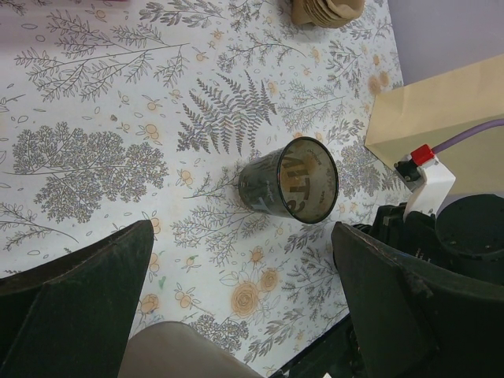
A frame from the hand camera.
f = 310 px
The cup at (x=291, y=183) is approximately 104 millimeters in width.
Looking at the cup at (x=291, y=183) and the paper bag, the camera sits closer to the cup.
